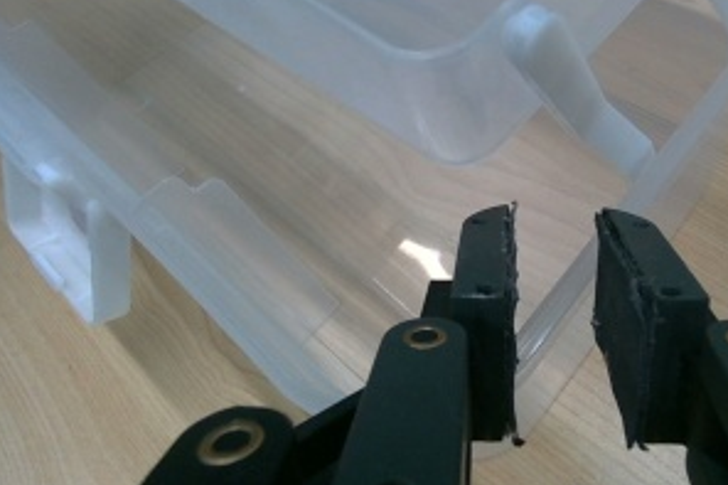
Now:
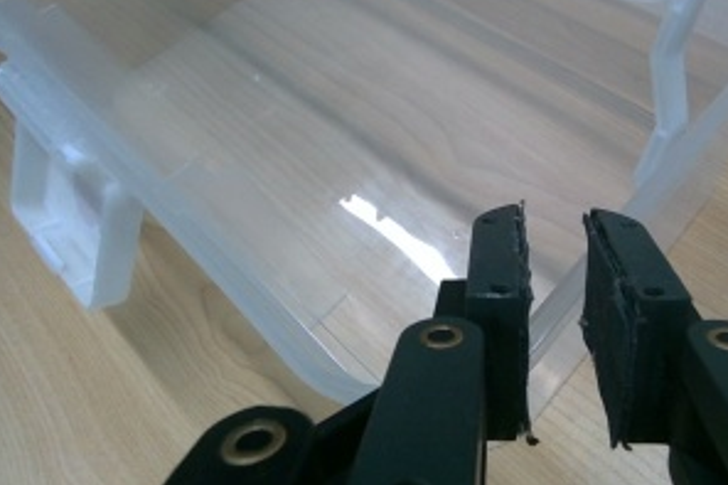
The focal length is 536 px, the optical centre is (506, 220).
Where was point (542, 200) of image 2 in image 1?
[541, 195]
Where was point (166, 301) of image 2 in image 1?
[164, 308]
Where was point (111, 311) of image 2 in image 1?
[112, 323]
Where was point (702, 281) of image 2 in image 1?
[704, 271]
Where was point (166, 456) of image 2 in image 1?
hidden
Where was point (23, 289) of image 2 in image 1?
[21, 300]
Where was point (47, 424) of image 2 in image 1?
[49, 435]
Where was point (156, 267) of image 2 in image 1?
[154, 273]
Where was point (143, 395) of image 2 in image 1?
[144, 402]
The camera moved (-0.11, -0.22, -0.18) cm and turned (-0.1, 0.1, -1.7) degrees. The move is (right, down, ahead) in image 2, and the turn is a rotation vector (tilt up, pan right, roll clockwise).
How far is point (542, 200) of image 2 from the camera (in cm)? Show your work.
In image 1: (541, 195)
Lens distortion: small
With the camera's turn undone = (541, 195) rotated by (0.1, -0.1, 1.7) degrees = (541, 195)
Parallax in y = 195 - 200 = -5 px, too small to triangulate
Estimated depth ≈ 24.1 cm
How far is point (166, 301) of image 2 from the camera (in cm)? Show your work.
In image 1: (164, 308)
Lens distortion: small
With the camera's turn undone = (164, 308) rotated by (0.1, -0.1, 1.7) degrees = (160, 297)
Parallax in x = 160 - 166 = -6 px, too small to triangulate
Estimated depth ≈ 23.0 cm
